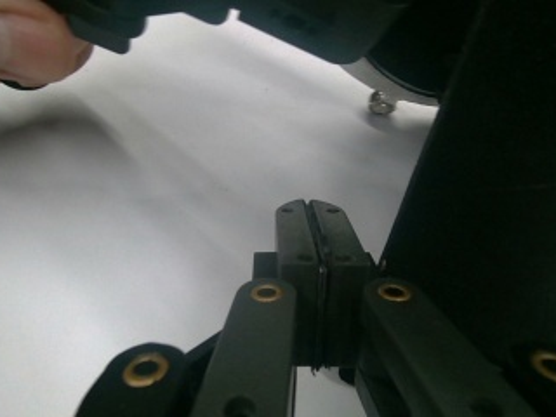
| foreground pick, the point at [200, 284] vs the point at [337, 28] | The point at [337, 28]. |
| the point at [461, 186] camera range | 76 millimetres. |
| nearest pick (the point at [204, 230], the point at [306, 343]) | The point at [306, 343]. |
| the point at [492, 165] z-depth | 74 millimetres. |
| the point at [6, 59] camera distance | 82 millimetres. |
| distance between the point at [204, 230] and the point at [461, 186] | 90 millimetres. |
